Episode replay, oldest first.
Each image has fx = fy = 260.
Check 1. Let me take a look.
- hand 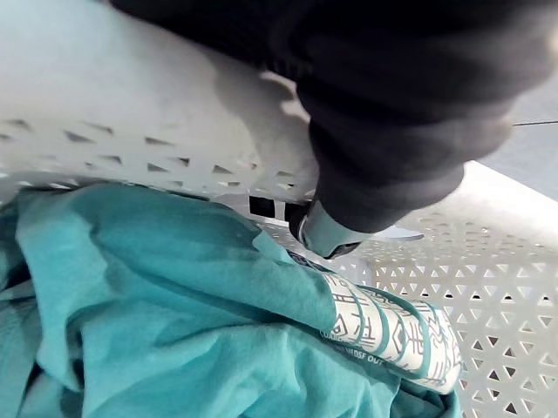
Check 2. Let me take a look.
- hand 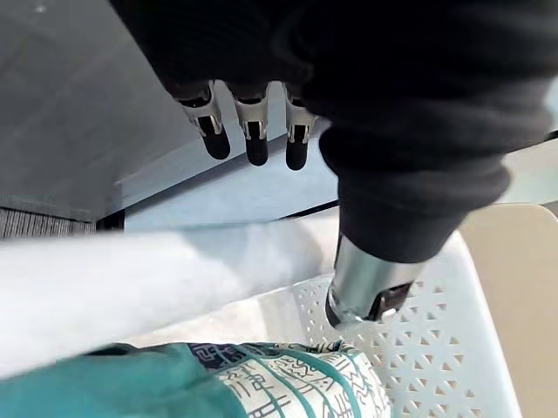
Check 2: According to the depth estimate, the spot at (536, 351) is 7 inches from the camera.
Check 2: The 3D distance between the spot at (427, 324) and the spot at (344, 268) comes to 5 inches.
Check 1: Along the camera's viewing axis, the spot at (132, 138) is 5 inches out.
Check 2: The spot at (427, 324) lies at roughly 6 inches from the camera.
